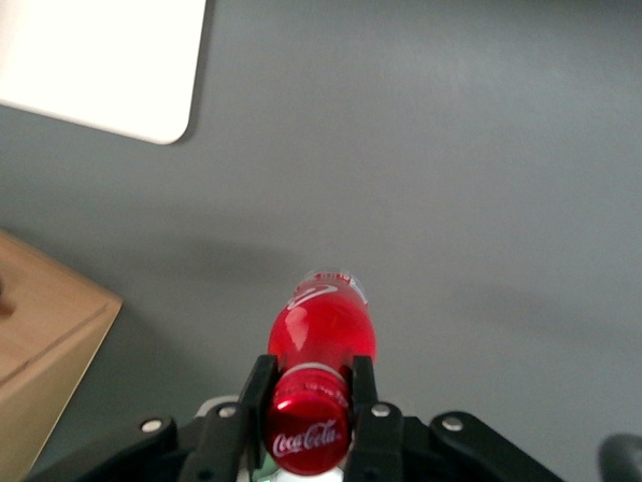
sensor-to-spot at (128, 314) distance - 0.635 metres
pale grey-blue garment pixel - not found
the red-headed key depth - not in the image
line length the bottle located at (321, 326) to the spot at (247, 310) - 0.469 metres
